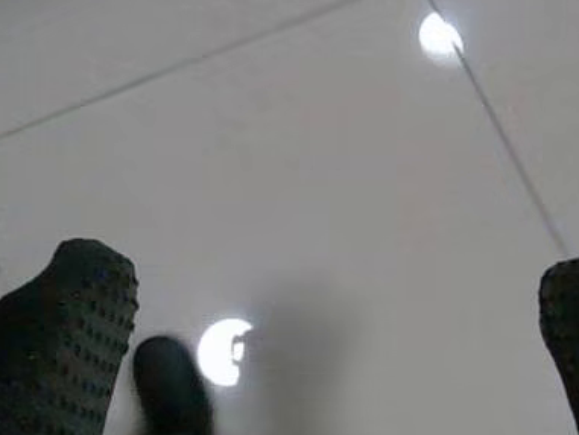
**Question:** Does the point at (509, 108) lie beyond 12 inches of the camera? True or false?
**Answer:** true

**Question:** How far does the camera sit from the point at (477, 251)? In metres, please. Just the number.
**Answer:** 0.665

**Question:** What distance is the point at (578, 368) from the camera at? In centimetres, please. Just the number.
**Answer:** 8.9

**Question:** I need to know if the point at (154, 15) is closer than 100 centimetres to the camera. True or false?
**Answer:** true

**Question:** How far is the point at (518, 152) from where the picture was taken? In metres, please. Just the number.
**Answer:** 0.689

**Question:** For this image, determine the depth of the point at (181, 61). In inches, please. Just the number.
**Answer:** 26.4

